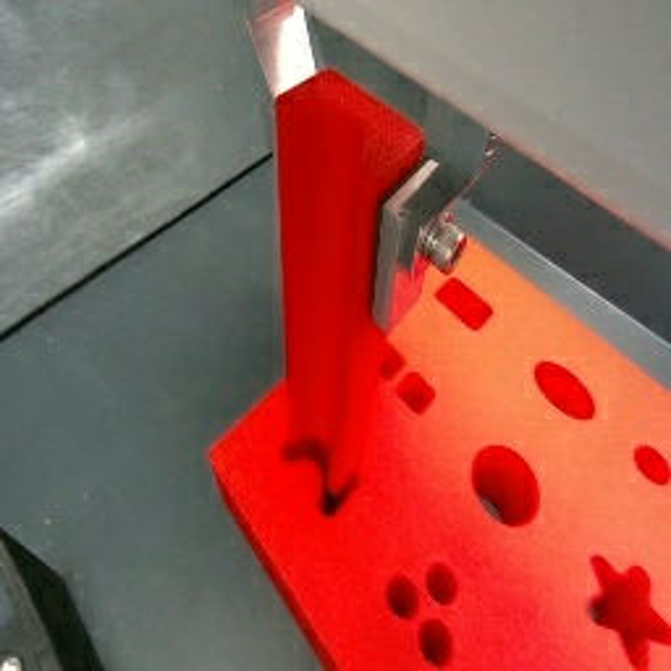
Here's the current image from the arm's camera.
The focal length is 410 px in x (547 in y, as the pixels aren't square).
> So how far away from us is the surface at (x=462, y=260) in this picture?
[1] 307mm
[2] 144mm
[1]
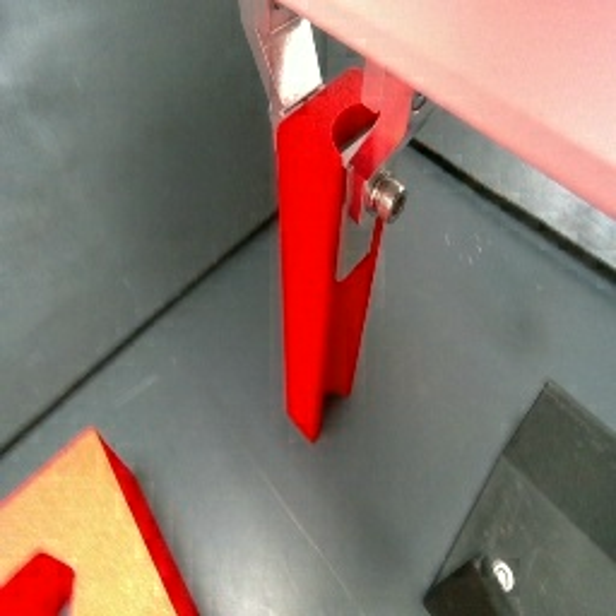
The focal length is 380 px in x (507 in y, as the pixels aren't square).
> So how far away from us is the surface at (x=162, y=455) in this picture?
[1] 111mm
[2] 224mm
[2]
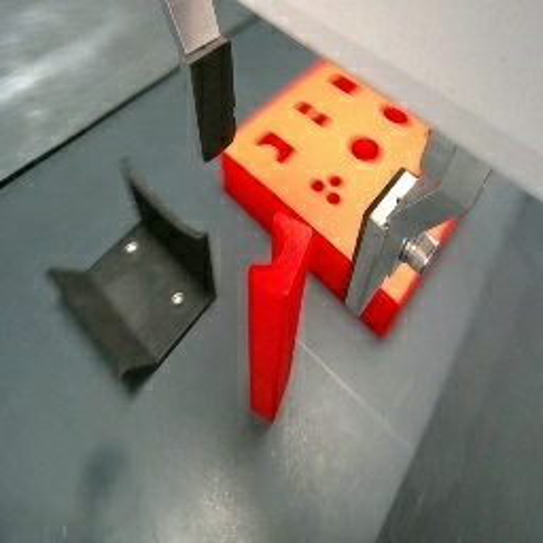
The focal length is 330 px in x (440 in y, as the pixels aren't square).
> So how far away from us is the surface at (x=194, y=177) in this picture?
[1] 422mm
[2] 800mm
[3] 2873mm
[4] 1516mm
[1]
